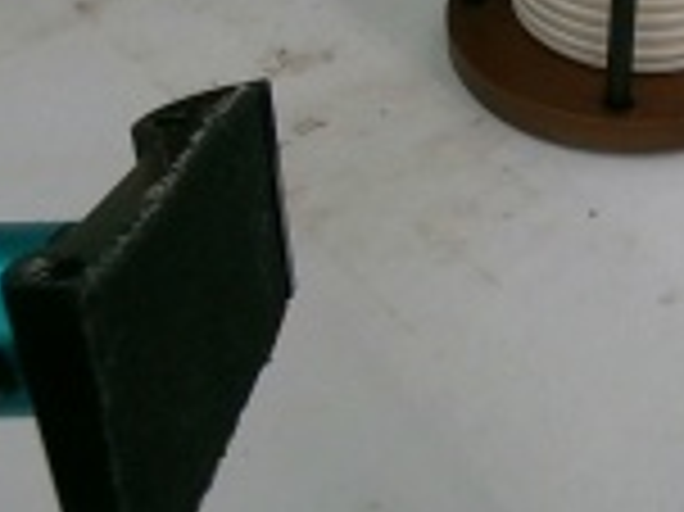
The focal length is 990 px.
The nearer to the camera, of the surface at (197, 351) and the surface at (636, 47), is the surface at (197, 351).
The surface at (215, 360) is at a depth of ten centimetres.
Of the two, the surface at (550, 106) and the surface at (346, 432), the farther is the surface at (550, 106).
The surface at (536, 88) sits twenty-six centimetres from the camera.
